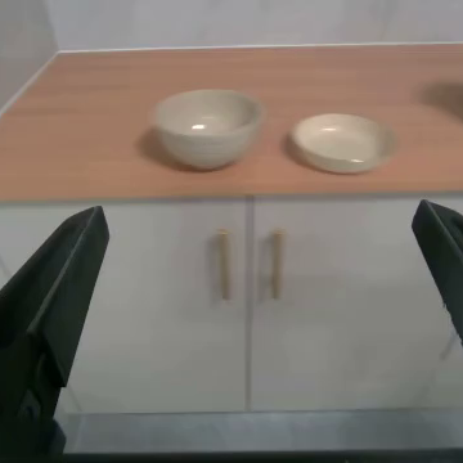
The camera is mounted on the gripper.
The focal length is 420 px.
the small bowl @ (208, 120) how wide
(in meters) Roughly 0.126 metres.
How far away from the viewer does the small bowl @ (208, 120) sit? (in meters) Maybe 0.610 metres.
